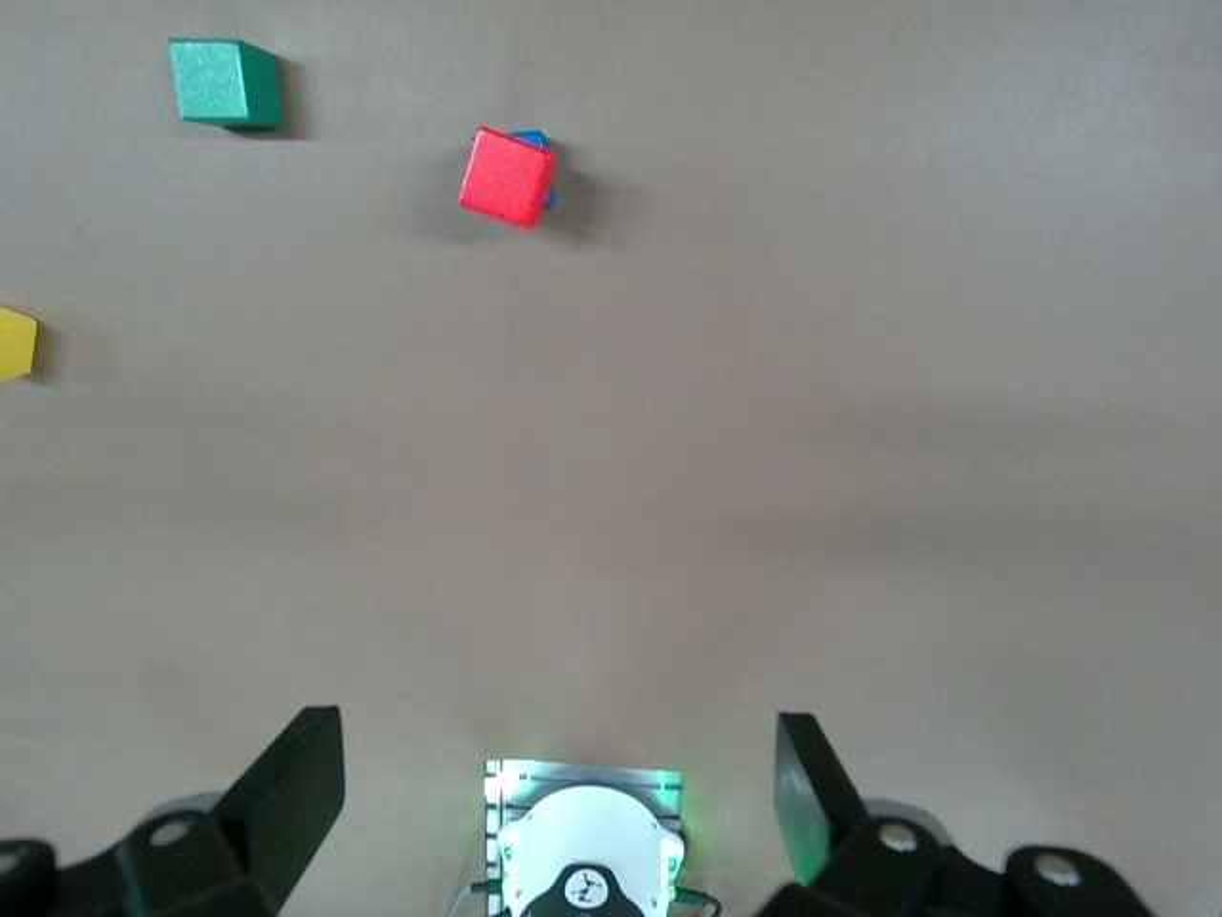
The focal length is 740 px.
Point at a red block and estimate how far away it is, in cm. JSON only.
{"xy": [506, 180], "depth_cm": 46.7}
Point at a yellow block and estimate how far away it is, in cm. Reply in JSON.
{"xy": [20, 329], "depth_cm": 58.4}
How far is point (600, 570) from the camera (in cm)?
65.7
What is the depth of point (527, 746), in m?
0.723
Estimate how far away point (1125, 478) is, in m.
0.614
